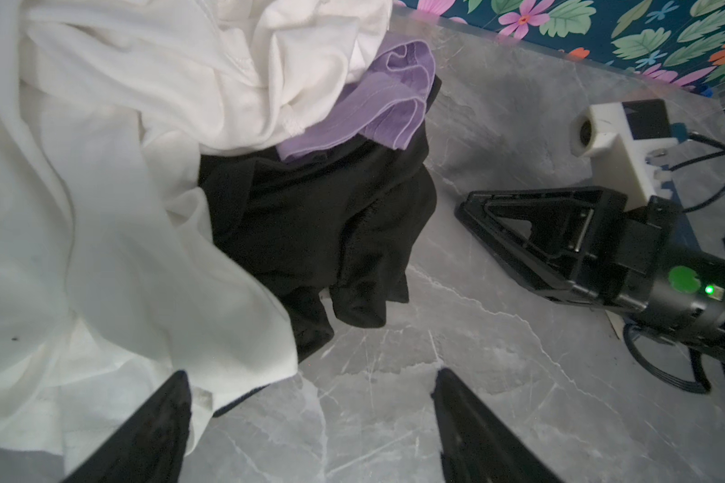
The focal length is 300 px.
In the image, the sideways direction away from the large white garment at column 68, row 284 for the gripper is right.
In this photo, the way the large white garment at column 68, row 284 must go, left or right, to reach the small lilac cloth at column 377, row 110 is right.
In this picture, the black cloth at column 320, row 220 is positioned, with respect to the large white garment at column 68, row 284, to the right.
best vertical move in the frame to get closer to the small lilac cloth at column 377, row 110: up
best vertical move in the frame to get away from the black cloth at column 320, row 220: down
